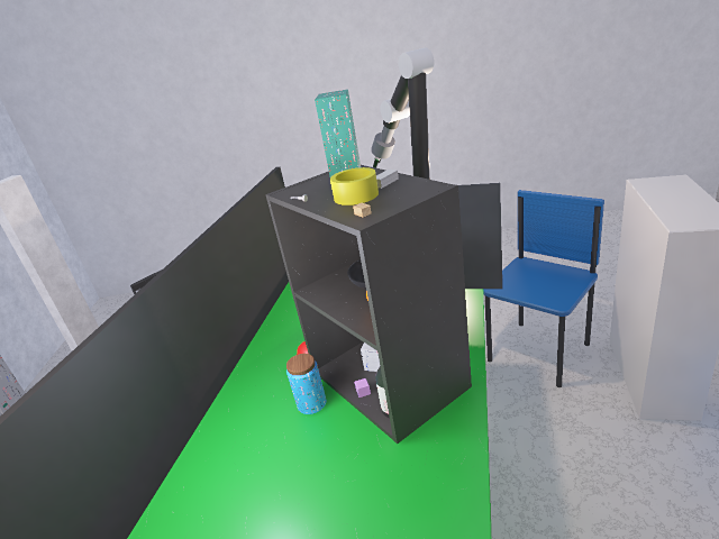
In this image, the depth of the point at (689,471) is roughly 1.90 m.
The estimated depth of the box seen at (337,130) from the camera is 1.08 m.
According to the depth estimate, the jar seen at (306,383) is 1.21 m from the camera.
